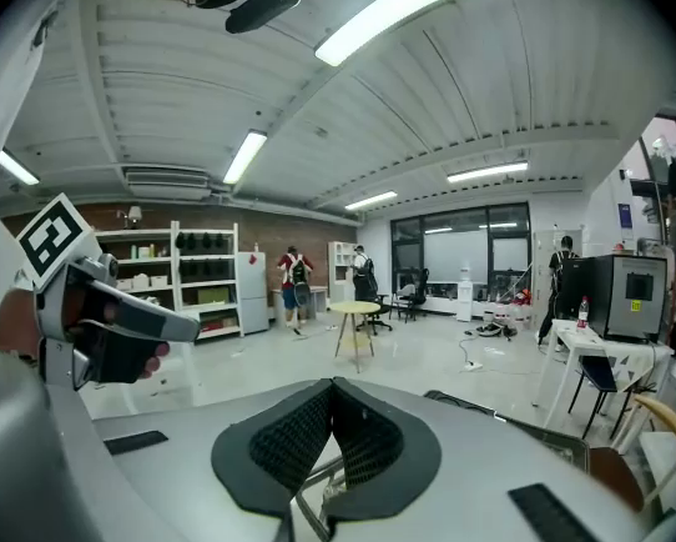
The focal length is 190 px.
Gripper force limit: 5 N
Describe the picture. A gripper's dark jaws are in the foreground of a bright workshop-like room with shelves, tables and several people wearing backpacks or straps.
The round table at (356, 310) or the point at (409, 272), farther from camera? the point at (409, 272)
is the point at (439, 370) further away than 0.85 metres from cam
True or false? true
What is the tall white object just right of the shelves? It is a refrigerator.
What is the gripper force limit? 5 N
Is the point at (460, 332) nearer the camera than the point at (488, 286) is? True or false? true
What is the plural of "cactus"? The plural of "cactus" is "cacti" or "cactuses".
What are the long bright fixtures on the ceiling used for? Lighting the room.
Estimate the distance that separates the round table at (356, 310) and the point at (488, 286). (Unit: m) 3.57 metres
